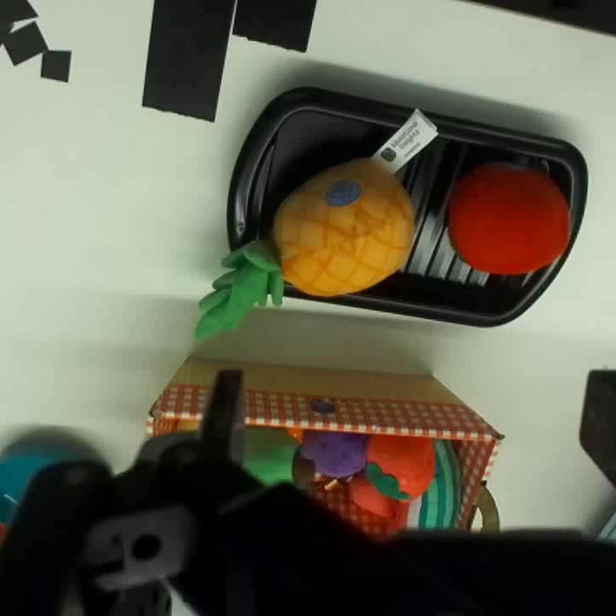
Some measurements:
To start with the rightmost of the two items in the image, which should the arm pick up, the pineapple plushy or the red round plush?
the red round plush
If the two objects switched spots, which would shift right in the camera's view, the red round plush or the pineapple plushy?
the pineapple plushy
